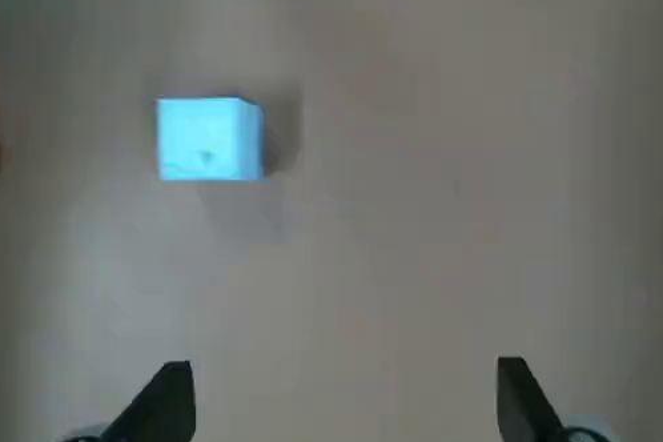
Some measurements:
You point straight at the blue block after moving 11.5 cm to the left and 6.2 cm up.
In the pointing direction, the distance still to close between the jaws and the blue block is 22.8 cm.
